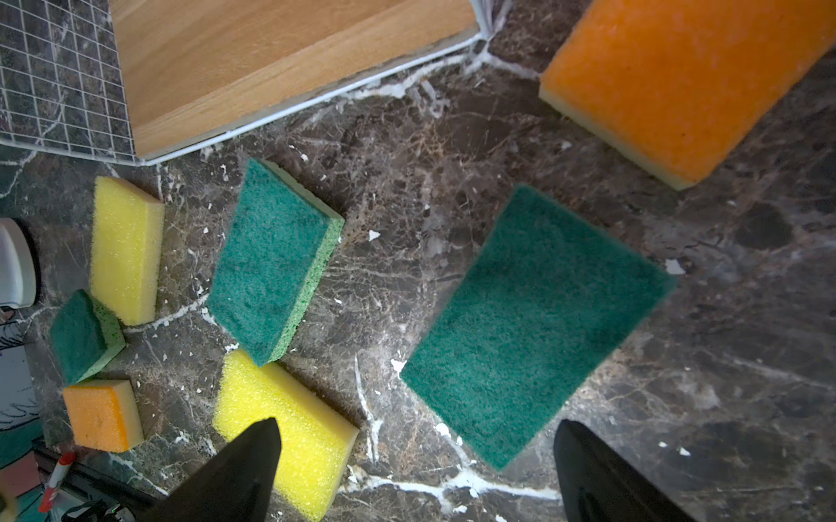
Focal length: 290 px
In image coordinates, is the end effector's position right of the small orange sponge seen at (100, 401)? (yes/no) yes
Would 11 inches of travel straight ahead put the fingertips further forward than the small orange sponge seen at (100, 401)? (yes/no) yes
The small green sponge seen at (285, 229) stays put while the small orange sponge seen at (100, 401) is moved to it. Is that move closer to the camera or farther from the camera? closer
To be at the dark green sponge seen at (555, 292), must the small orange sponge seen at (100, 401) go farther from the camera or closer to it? closer
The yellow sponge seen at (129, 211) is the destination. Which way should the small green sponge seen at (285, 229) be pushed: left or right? left
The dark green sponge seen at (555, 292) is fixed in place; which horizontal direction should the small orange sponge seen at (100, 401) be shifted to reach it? right
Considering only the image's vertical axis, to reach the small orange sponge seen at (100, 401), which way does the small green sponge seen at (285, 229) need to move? down
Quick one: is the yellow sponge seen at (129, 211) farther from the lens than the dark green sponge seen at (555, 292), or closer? farther
